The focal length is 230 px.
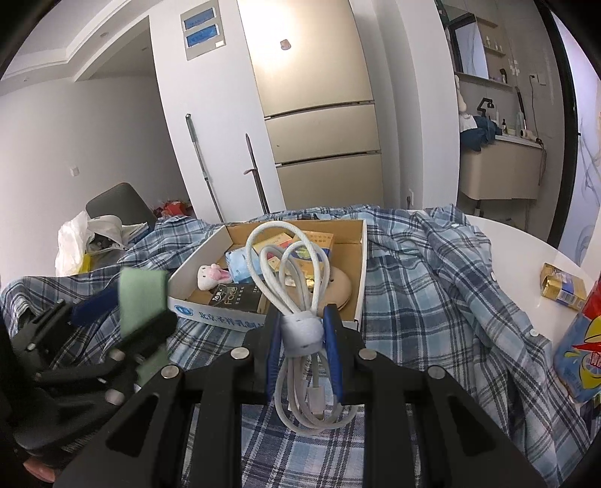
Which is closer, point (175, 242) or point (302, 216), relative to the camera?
point (302, 216)

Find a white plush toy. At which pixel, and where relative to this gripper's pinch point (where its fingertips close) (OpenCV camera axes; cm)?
(210, 276), offset (-12.2, -0.1, 16.8)

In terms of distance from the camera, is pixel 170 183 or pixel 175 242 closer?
pixel 175 242

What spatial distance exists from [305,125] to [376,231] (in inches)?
33.39

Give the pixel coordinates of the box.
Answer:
(361,270)

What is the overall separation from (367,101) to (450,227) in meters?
0.88

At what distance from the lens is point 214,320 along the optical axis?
239mm

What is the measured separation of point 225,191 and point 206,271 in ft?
5.22

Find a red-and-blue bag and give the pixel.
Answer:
[579, 357]

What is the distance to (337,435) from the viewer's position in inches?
5.18

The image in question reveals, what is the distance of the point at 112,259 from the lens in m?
0.42

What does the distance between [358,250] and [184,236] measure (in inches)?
14.59

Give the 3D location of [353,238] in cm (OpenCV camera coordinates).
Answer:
(7.9, -1.8, 33.7)

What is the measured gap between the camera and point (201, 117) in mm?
1412

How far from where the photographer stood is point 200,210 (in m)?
1.85

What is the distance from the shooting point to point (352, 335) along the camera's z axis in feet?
0.31

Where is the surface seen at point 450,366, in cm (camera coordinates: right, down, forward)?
(13.1, 10.1, 15.2)

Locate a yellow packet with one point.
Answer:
[562, 285]

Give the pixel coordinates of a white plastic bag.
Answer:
(75, 240)

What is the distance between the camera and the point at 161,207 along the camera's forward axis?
2.83 m

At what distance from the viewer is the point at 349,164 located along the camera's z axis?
41.09 inches

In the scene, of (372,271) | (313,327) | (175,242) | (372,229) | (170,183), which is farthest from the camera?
(170,183)

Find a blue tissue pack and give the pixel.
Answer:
(240, 267)
